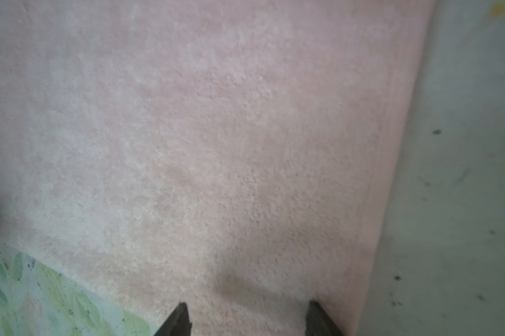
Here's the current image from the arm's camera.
Q: how far are the fingertips from the pale pink towel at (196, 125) (m)?
Answer: 0.087 m.
